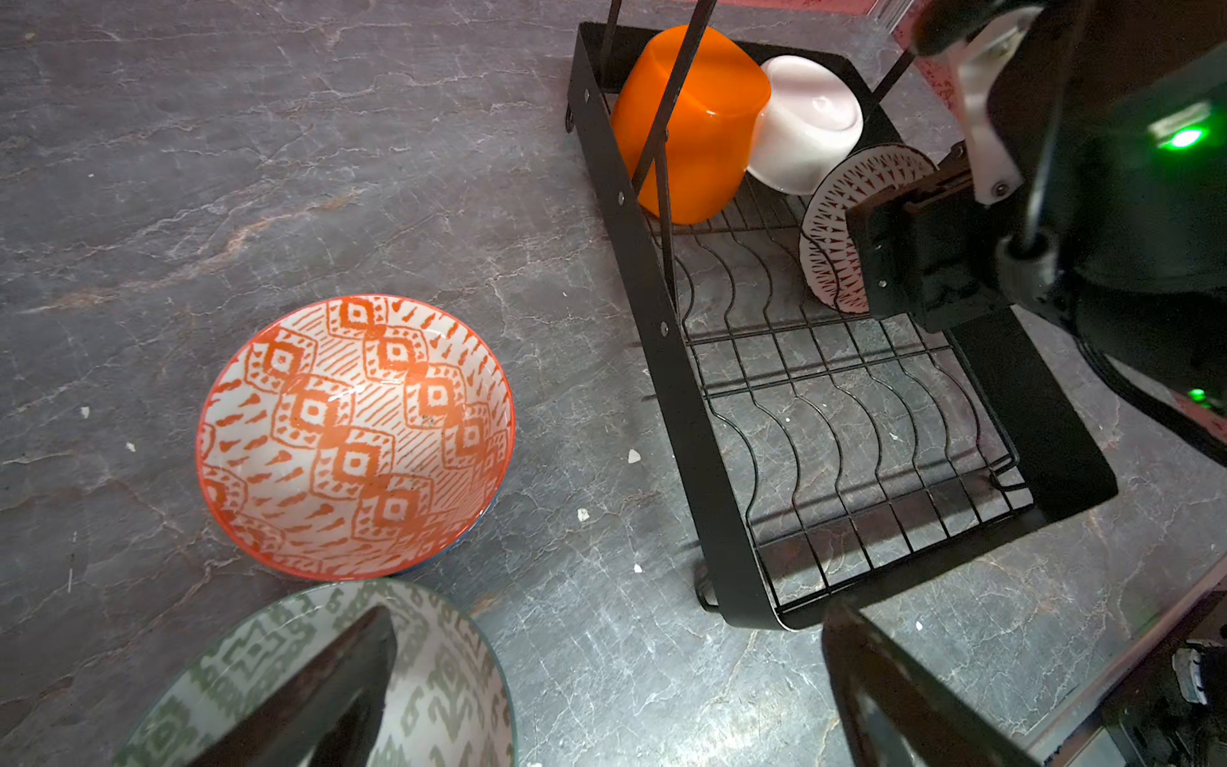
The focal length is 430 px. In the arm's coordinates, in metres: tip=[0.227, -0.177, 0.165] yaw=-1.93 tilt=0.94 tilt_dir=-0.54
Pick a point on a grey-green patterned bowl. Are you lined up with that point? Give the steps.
Grey-green patterned bowl: at (432, 684)
Where the gripper would land, going straight down: (534, 618)
Gap right in the picture ≈ -0.045 m
Gap up in the picture ≈ -0.022 m
Picture right, in the arm's axes = (cos(yaw), sin(yaw)) = (cos(-1.93), sin(-1.93)) = (-0.352, -0.936)
Picture up, in the arm's axes = (-sin(yaw), cos(yaw)) = (0.936, -0.352)
Move = gap right · picture right + gap up · picture up = -0.045 · (-0.352, -0.936) + (-0.022) · (0.936, -0.352) = (-0.005, 0.050) m
Target = tip + move = (0.227, -0.177) + (-0.005, 0.050) = (0.222, -0.127) m
Distance to move = √((-0.005)² + 0.050²) = 0.050 m
Lined up (within 0.02 m)? 0.050 ≥ 0.02, so no
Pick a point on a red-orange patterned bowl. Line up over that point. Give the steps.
Red-orange patterned bowl: at (355, 435)
Where the gripper would land, going straight down: (534, 618)
Gap right in the picture ≈ -0.099 m
Gap up in the picture ≈ 0.078 m
Picture right, in the arm's axes = (cos(yaw), sin(yaw)) = (cos(-1.93), sin(-1.93)) = (-0.352, -0.936)
Picture up, in the arm's axes = (-sin(yaw), cos(yaw)) = (0.936, -0.352)
Move = gap right · picture right + gap up · picture up = -0.099 · (-0.352, -0.936) + 0.078 · (0.936, -0.352) = (0.108, 0.065) m
Target = tip + move = (0.227, -0.177) + (0.108, 0.065) = (0.335, -0.112) m
Distance to move = √(0.108² + 0.065²) = 0.126 m
Lined up already (within 0.02 m)? 0.126 ≥ 0.02, so no
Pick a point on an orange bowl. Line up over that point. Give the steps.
Orange bowl: at (697, 120)
Where the gripper would land, going straight down: (534, 618)
Gap right in the picture ≈ 0.074 m
Gap up in the picture ≈ 0.263 m
Picture right, in the arm's axes = (cos(yaw), sin(yaw)) = (cos(-1.93), sin(-1.93)) = (-0.352, -0.936)
Picture up, in the arm's axes = (-sin(yaw), cos(yaw)) = (0.936, -0.352)
Move = gap right · picture right + gap up · picture up = 0.074 · (-0.352, -0.936) + 0.263 · (0.936, -0.352) = (0.220, -0.162) m
Target = tip + move = (0.227, -0.177) + (0.220, -0.162) = (0.447, -0.339) m
Distance to move = √(0.220² + (-0.162)²) = 0.273 m
Lined up already (within 0.02 m)? 0.273 ≥ 0.02, so no
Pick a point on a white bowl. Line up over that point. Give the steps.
White bowl: at (810, 126)
Where the gripper would land, going straight down: (534, 618)
Gap right in the picture ≈ 0.184 m
Gap up in the picture ≈ 0.318 m
Picture right, in the arm's axes = (cos(yaw), sin(yaw)) = (cos(-1.93), sin(-1.93)) = (-0.352, -0.936)
Picture up, in the arm's axes = (-sin(yaw), cos(yaw)) = (0.936, -0.352)
Move = gap right · picture right + gap up · picture up = 0.184 · (-0.352, -0.936) + 0.318 · (0.936, -0.352) = (0.233, -0.284) m
Target = tip + move = (0.227, -0.177) + (0.233, -0.284) = (0.460, -0.461) m
Distance to move = √(0.233² + (-0.284)²) = 0.367 m
Lined up already (within 0.02 m)? 0.367 ≥ 0.02, so no
